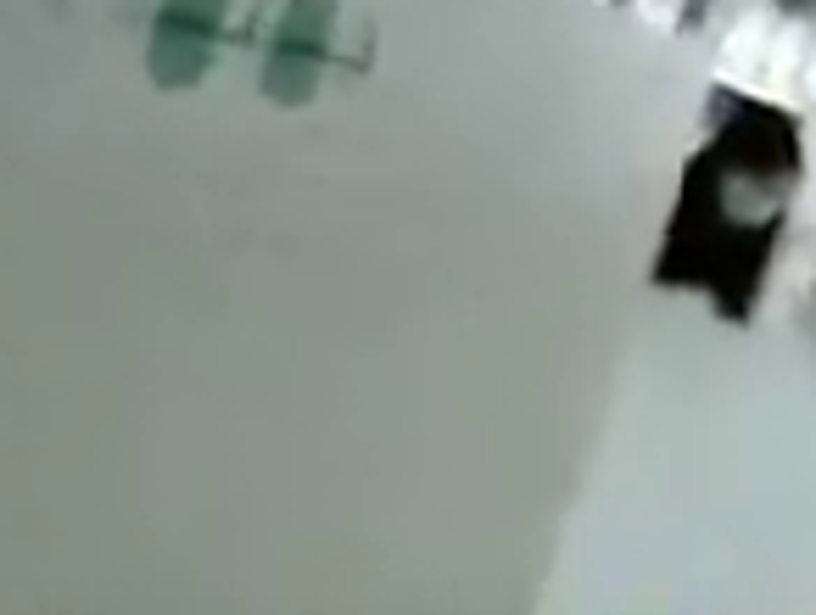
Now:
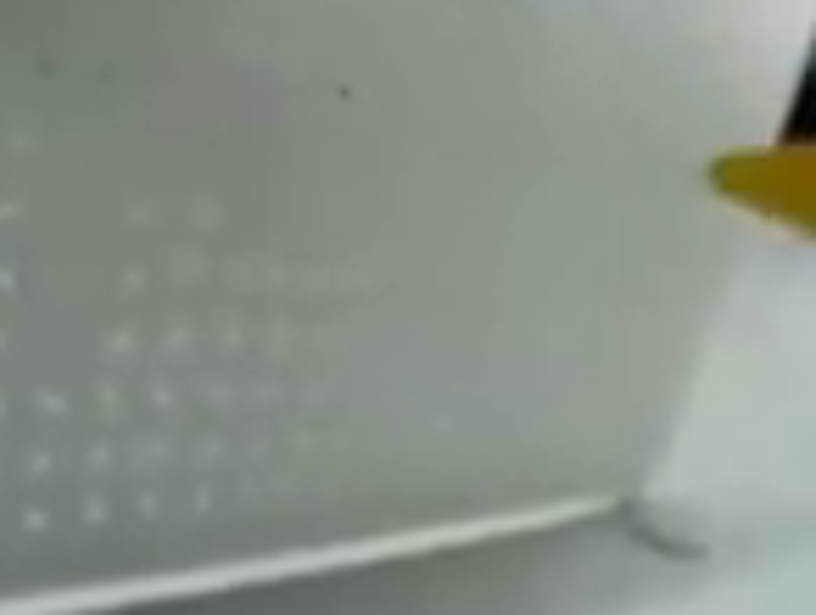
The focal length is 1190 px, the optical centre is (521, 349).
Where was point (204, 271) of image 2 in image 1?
[64, 426]
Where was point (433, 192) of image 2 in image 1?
[296, 343]
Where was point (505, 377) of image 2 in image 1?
[378, 523]
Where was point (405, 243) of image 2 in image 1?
[269, 394]
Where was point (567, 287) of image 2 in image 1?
[438, 432]
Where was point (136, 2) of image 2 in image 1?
out of view
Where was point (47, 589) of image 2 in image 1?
out of view
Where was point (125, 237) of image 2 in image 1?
out of view
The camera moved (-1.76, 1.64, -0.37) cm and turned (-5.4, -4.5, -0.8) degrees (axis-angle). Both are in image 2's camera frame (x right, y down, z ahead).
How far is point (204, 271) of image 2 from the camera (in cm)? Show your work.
Same point in image 1: (64, 426)
Lens distortion: too large to triangulate
Estimated depth ≈ 44.6 cm
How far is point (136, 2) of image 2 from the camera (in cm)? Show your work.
Same point in image 1: out of view, so can't triangulate
Estimated depth ≈ 37.6 cm
